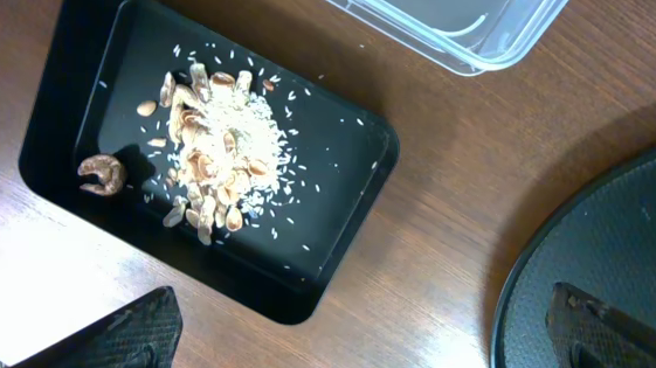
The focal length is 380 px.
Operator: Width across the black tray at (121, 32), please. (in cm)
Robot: 18.5 cm.
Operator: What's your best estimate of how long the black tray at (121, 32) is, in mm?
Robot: 270 mm.
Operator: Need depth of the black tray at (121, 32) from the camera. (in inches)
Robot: 12.1 in.
